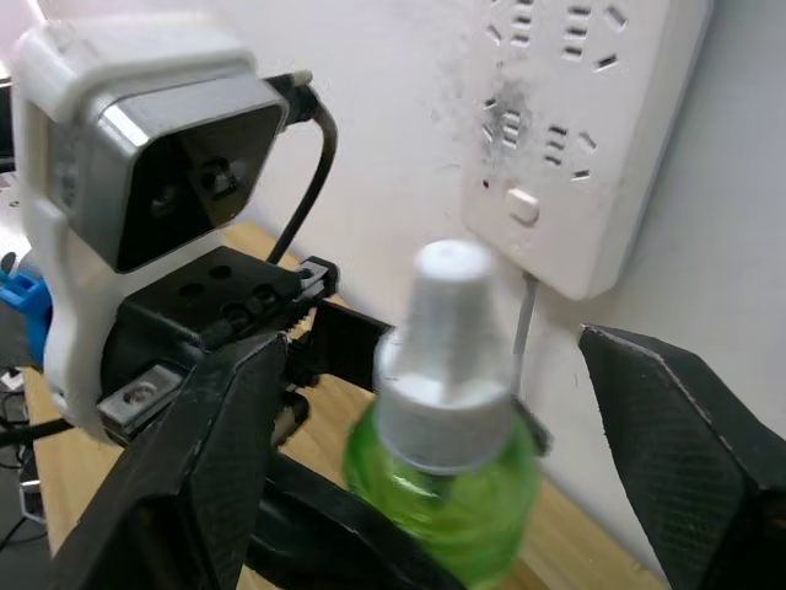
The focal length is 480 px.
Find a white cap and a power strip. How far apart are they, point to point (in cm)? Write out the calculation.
White cap: pixel (443, 368), depth ≈ 9.9 cm
Power strip: pixel (580, 85), depth ≈ 16.5 cm
Offset across the image ≈ 10.3 cm
Depth offset = 16.5 - 9.9 = 6.6 cm
Total distance = √(offset across the image² + depth offset²) = √(10.3² + 6.6²) = 12.2 cm
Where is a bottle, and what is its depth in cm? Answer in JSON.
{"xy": [440, 454], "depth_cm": 10.5}
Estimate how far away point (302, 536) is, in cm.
9.3
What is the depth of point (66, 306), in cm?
12.0
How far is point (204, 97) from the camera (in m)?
0.096
